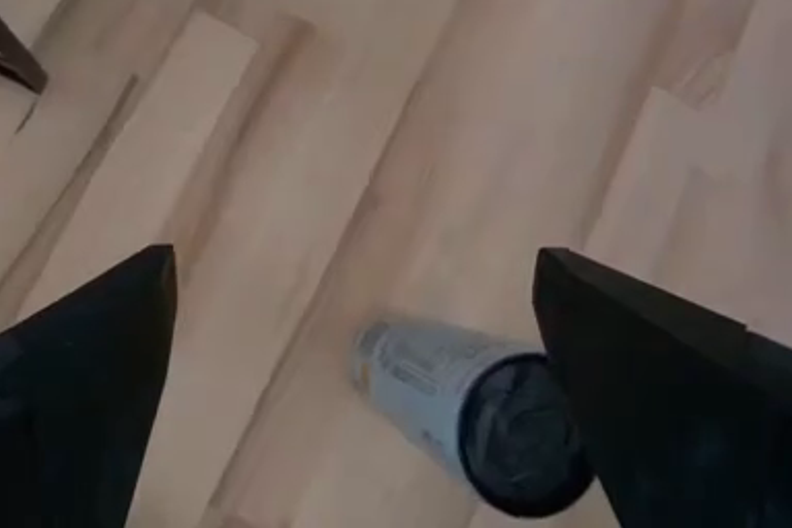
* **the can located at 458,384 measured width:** 5.3 centimetres.
